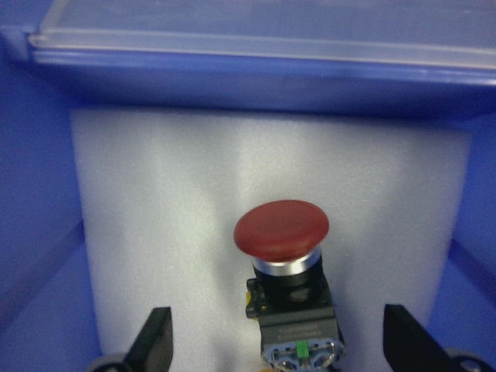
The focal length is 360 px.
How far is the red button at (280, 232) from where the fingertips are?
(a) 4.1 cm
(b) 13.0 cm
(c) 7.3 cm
(a) 4.1 cm
